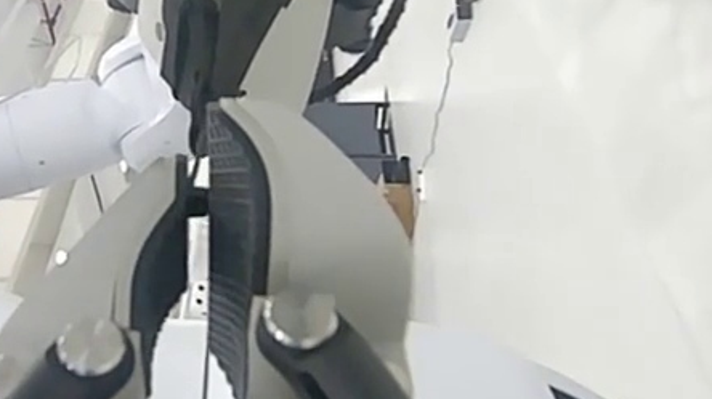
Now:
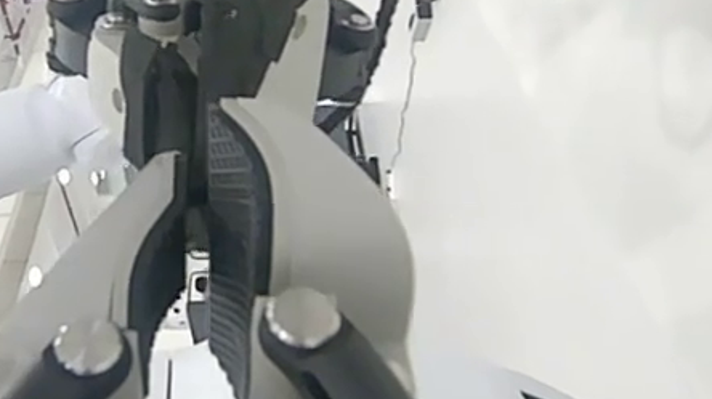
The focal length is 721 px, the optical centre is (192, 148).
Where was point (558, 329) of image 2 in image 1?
[586, 335]
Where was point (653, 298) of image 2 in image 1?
[679, 290]
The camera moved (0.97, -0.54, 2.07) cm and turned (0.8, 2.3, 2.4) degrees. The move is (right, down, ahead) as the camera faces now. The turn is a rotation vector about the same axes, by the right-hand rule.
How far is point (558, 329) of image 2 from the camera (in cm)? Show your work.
Match in image 1: (586, 335)
Lens distortion: small
Without the rotation = (586, 335) rotated by (-0.8, -2.3, -2.4) degrees = (558, 326)
Parallax in y = 326 - 329 = -3 px, too small to triangulate
Depth ≈ 215.9 cm
